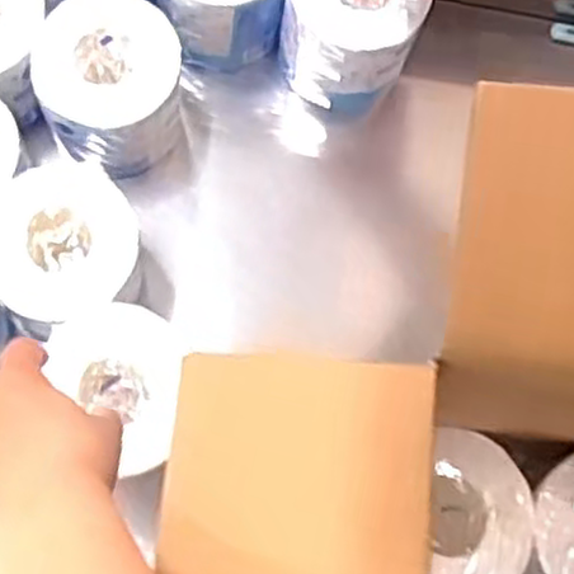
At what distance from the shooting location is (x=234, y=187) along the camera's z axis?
0.730 m

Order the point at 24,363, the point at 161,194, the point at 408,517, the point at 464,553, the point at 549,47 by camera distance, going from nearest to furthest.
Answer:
the point at 408,517
the point at 24,363
the point at 464,553
the point at 161,194
the point at 549,47

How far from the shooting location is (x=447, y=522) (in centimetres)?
55.8

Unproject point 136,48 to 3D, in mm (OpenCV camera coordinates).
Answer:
(-100, -158, 599)

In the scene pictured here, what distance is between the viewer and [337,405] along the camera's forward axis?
1.144ft

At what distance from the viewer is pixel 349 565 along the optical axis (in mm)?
337

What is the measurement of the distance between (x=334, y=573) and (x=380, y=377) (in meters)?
0.070

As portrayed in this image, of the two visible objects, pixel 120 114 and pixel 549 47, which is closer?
pixel 120 114

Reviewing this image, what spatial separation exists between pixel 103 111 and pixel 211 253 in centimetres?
17.3

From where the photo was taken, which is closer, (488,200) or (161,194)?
(488,200)

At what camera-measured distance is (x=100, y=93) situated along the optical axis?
23.28 inches

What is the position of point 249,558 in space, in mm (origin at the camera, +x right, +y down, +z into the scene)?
(-14, 97, 342)

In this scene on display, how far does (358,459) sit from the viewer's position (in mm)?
345

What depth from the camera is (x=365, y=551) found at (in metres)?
0.338

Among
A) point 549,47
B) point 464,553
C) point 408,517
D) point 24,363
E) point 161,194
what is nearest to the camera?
point 408,517

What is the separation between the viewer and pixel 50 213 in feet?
1.867

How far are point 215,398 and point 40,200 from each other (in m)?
0.263

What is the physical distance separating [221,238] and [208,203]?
0.095ft

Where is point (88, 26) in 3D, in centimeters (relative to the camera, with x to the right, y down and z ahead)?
(-13.2, -17.3, 59.6)

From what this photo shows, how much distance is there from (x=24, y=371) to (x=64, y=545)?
119 mm

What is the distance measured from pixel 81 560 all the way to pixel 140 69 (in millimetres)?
361

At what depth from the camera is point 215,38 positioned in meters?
0.666

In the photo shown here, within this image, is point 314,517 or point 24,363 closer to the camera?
point 314,517
